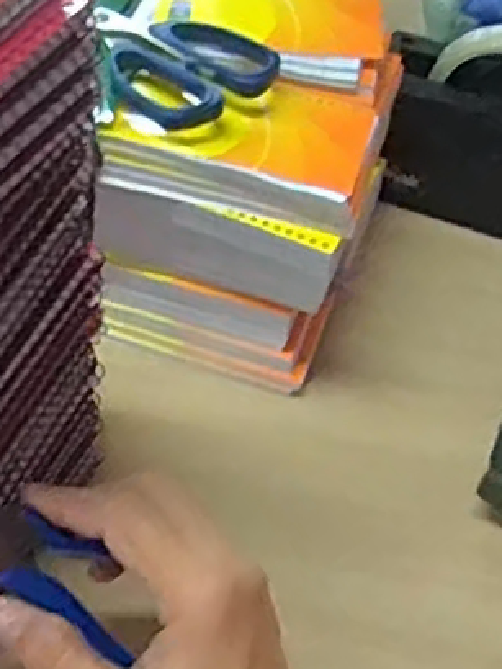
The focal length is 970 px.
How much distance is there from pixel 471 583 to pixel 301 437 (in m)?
0.11

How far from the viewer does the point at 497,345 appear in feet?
2.00

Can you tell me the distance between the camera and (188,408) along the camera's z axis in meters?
0.52

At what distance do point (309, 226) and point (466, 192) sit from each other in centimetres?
22.3

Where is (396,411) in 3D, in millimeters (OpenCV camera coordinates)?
(83, 43, 568)

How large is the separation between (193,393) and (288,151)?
5.51 inches

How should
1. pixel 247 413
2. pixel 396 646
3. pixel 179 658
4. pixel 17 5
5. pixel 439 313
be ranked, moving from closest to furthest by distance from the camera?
pixel 17 5, pixel 179 658, pixel 396 646, pixel 247 413, pixel 439 313

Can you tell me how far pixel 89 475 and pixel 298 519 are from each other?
107 mm

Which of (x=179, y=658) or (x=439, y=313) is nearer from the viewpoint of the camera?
(x=179, y=658)

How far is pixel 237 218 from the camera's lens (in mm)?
481

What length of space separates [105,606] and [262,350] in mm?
205

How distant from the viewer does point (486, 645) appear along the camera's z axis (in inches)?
18.56

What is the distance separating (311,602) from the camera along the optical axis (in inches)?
18.09

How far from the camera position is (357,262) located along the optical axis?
63.4cm

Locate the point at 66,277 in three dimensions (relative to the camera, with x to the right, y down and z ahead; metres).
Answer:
(-0.073, -0.023, 0.380)

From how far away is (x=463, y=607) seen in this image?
0.48 metres

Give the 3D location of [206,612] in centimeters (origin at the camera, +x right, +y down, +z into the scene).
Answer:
(-1.4, 8.8, 31.9)

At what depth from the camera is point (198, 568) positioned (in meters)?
0.33

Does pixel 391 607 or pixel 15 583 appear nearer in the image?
pixel 15 583

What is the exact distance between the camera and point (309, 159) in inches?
19.08

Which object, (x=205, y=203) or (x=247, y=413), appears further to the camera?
(x=247, y=413)

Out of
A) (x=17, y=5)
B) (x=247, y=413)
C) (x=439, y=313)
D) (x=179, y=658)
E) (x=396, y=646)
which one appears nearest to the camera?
(x=17, y=5)

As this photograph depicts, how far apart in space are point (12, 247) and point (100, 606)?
145 millimetres
